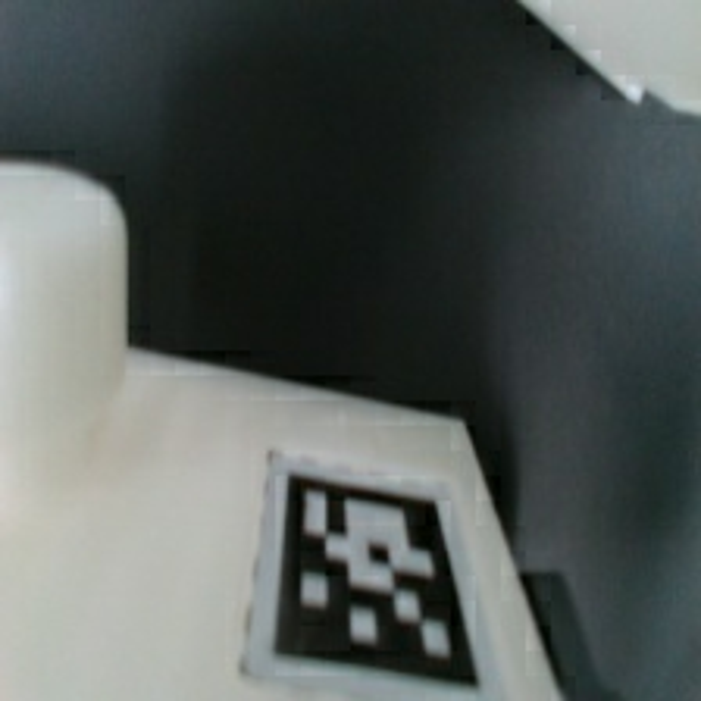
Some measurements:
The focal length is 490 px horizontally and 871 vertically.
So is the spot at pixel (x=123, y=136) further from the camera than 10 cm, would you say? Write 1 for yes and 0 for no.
0

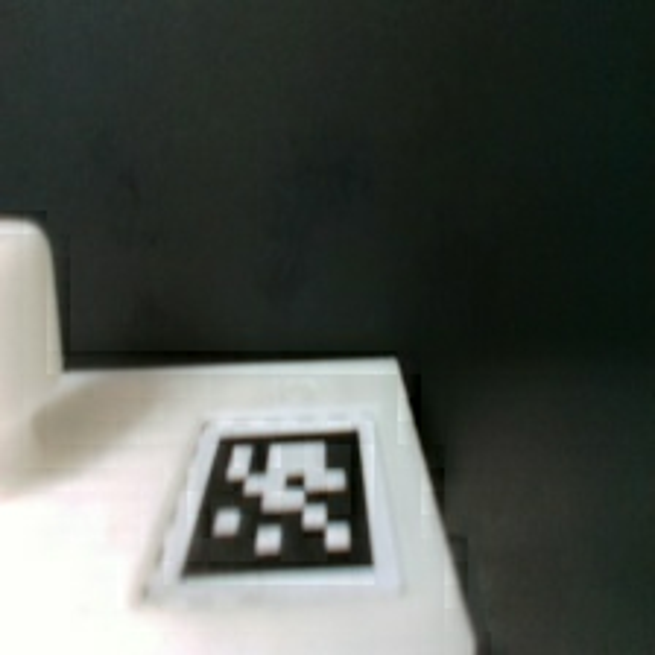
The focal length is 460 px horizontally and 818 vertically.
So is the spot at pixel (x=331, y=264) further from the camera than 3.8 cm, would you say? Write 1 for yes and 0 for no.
1

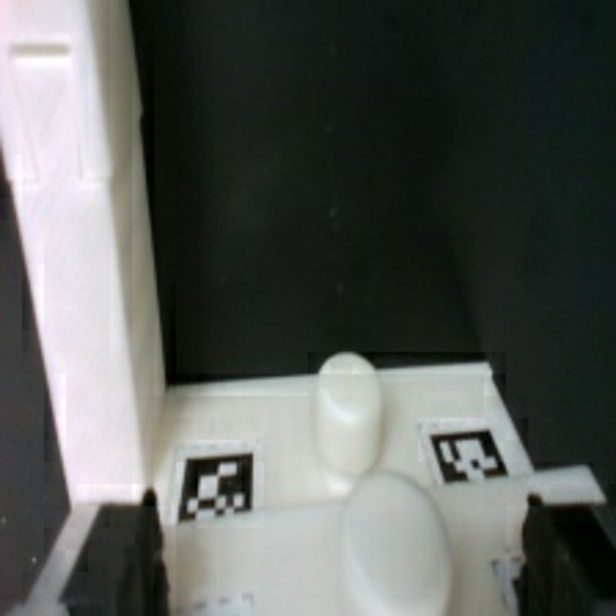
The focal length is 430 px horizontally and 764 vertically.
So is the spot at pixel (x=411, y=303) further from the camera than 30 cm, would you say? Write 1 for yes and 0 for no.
0

